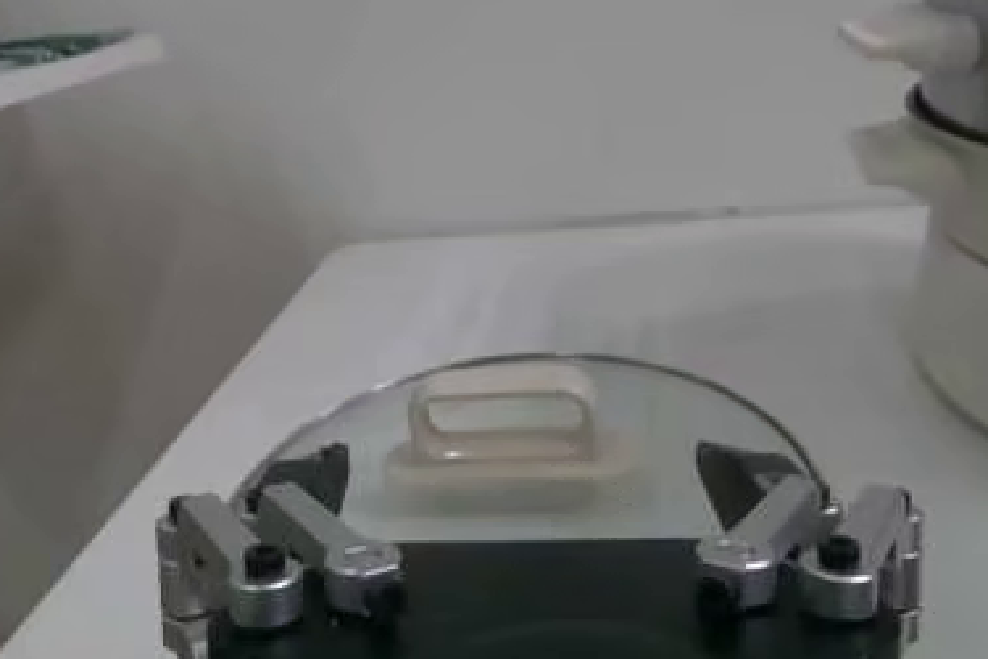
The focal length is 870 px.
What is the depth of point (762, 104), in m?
0.718
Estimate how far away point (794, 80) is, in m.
0.708
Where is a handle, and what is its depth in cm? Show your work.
Position in the image: (926, 38)
Edges: (860, 21), (979, 55)
Size in the image = √((979 - 860)² + (55 - 21)²) = 124 px
Physical size ≈ 5.7 cm
Depth = focal length · physical size / size in the image = 870 · 5.7 / 124 = 40.0 cm
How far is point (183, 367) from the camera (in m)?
0.890
